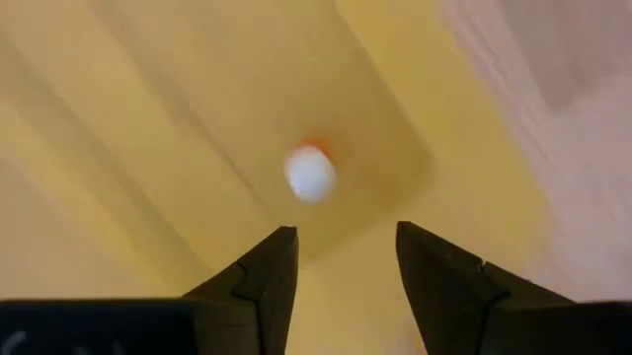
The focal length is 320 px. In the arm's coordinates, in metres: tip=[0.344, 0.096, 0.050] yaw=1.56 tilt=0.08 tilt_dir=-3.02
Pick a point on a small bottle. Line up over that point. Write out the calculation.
Small bottle: at (310, 173)
Spot straight below the gripper: (340, 188)
Offset right in the picture ≈ -0.014 m
Offset up in the picture ≈ 0.018 m
Picture right, in the arm's axes = (cos(yaw), sin(yaw)) = (cos(1.56), sin(1.56)) = (0.011, 1.000)
Picture up, in the arm's axes = (-sin(yaw), cos(yaw)) = (-1.000, 0.011)
Move = offset right × picture right + offset up × picture up = -0.014 × (0.011, 1.000) + 0.018 × (-1.000, 0.011) = (-0.018, -0.014) m
New position = tip + move = (0.344, 0.096) + (-0.018, -0.014) = (0.326, 0.082) m
Length of the move = √((-0.018)² + (-0.014)²) = 0.023 m
Lined up before moving (within 0.02 m)? 0.023 ≥ 0.02, so no
